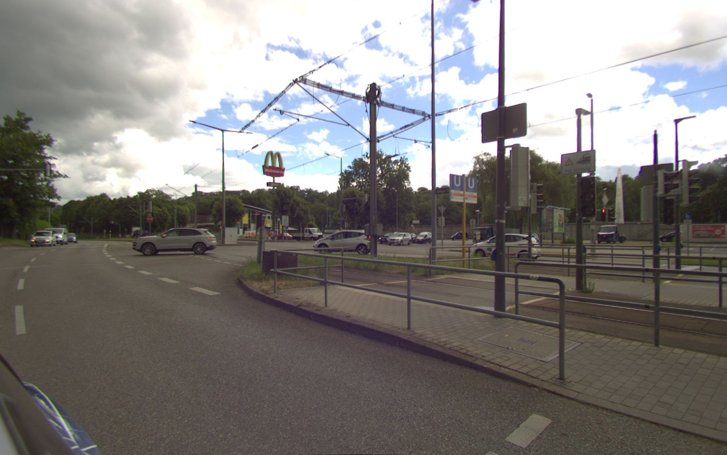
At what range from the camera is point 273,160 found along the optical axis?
2575 inches

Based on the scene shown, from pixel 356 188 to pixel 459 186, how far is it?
57.7m

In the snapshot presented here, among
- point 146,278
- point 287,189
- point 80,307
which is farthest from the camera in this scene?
point 287,189

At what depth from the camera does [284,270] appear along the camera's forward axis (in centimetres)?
844

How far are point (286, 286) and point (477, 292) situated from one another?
177 inches

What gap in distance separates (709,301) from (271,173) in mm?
62644

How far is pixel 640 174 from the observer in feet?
34.2

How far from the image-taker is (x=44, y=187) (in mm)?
39350

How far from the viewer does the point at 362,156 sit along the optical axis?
7303 centimetres

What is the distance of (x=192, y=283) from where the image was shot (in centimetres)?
1108

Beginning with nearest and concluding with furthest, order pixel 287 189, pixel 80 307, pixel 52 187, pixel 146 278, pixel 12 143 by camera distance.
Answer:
pixel 80 307 < pixel 146 278 < pixel 12 143 < pixel 52 187 < pixel 287 189

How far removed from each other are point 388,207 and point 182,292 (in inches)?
2629

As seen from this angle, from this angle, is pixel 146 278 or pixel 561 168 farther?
pixel 561 168

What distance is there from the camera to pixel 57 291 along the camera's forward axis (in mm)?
10148

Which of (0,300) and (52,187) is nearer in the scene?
(0,300)

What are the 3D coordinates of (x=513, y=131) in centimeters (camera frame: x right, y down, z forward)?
(238, -141, 578)

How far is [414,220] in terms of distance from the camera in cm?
7909

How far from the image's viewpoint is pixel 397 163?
7361 centimetres

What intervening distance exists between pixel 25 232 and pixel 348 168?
48.1m

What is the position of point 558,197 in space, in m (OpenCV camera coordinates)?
(28.02, -3.94, 52.82)

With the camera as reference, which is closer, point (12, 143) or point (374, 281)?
point (374, 281)

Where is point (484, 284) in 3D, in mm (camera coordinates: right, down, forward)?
(3356, 1507, 10034)

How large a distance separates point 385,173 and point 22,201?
51631mm
